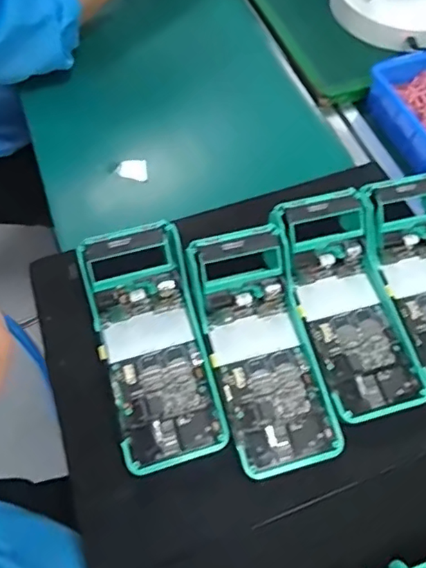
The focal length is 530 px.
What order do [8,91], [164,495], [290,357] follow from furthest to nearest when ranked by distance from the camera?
1. [8,91]
2. [290,357]
3. [164,495]

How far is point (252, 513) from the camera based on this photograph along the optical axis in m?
0.384

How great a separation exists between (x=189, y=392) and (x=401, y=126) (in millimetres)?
335

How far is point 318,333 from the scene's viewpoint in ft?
1.412

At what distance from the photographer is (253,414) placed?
0.398 m

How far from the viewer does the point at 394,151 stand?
54.0 cm

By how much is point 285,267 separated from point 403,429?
143mm

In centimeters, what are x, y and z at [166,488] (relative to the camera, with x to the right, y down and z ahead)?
(-3.2, 13.5, 37.9)

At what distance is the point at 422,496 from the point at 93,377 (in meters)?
0.255

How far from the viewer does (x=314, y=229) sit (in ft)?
1.380

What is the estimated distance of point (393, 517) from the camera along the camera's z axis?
0.408 metres

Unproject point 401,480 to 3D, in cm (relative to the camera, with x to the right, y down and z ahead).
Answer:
(13.4, 13.7, 40.5)

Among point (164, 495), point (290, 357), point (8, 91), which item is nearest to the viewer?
point (164, 495)

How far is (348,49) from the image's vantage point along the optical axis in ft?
2.198

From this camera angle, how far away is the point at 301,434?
397 millimetres

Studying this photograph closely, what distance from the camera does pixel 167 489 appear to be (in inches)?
14.93

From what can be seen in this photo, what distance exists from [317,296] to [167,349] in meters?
0.129

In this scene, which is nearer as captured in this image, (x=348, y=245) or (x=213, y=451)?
(x=213, y=451)

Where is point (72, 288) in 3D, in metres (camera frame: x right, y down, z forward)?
(-0.118, 0.002, 0.448)

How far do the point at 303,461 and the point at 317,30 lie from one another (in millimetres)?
546

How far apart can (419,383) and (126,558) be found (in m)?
0.238

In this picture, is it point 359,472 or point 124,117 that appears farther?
point 124,117

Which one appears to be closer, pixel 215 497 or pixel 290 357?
pixel 215 497
